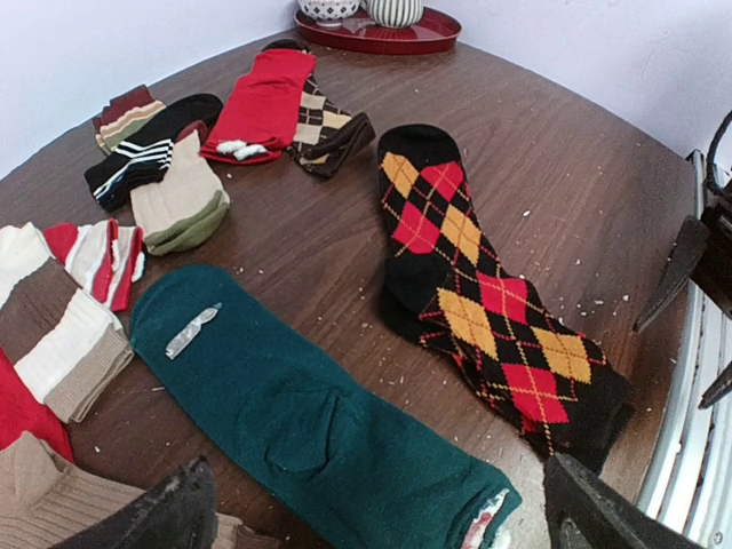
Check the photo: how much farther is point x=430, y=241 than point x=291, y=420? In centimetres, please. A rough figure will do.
Roughly 8 cm.
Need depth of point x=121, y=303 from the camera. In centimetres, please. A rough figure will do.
Roughly 23 cm.
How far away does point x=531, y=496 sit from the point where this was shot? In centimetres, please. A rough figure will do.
Roughly 19 cm.
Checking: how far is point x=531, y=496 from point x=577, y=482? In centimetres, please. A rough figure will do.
Roughly 14 cm.
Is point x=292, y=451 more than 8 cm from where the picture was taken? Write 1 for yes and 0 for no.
1
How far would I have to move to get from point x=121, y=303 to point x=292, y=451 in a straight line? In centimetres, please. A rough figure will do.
Roughly 16 cm.
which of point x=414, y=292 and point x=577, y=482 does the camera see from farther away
Point x=414, y=292.
